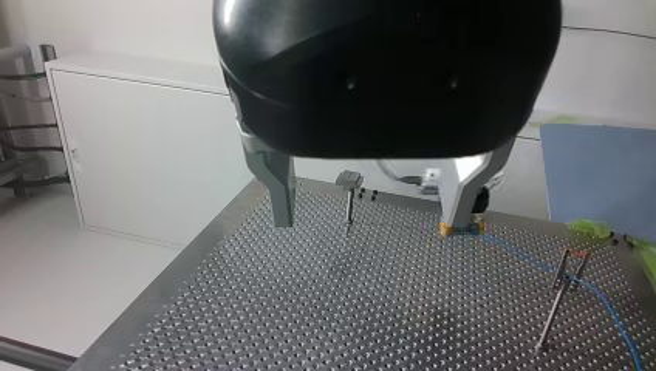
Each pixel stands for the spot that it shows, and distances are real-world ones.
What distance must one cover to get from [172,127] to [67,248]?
29.00 inches

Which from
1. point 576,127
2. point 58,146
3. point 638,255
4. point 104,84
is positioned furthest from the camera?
point 58,146

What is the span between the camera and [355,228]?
93.0 cm

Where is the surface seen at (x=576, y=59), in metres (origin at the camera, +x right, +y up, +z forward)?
(0.750, 0.435, 1.457)

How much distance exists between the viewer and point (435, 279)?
0.803 m

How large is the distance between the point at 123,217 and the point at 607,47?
6.090ft

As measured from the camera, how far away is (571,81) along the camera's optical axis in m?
1.488

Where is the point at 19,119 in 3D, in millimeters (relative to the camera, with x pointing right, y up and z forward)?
(-1417, 363, 2126)

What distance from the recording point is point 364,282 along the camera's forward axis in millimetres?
780

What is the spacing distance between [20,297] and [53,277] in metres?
0.132

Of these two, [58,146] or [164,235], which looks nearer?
[164,235]

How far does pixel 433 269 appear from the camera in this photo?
0.827 metres

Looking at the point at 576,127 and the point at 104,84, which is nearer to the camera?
the point at 576,127

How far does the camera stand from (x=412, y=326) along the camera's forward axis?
2.286 feet

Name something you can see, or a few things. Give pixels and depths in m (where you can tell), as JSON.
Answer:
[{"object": "blue cable", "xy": [611, 308]}, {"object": "clip post", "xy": [348, 198], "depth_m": 0.921}]

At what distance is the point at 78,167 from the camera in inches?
74.53

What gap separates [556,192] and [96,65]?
156.5cm

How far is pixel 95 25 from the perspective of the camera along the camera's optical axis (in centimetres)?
183.3
